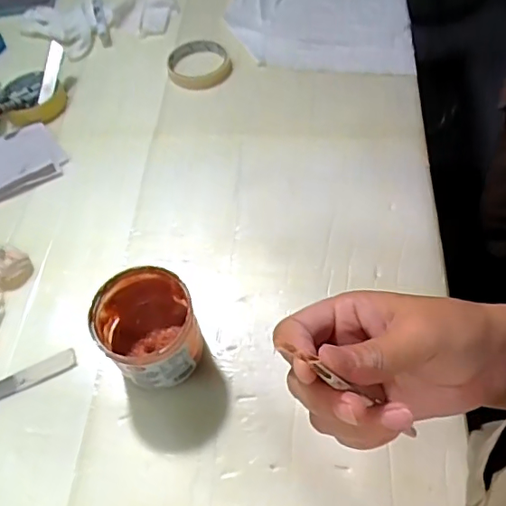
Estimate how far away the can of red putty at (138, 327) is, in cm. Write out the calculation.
Opposite edges: (145, 265), (145, 388)
Real size ≈ 11.1 cm
Size in the image = 388 - 265 = 123 px
Focal length ≈ 540 px
Distance from the camera = focal length × real size / size in the image = 540 × 11.1 / 123 = 48.7 cm
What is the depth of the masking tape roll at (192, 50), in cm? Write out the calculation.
Opposite edges: (167, 65), (232, 65)
Real size ≈ 9.0 cm
Size in the image = 232 - 167 = 65 px
Distance from the camera = focal length × real size / size in the image = 540 × 9.0 / 65 = 74.8 cm
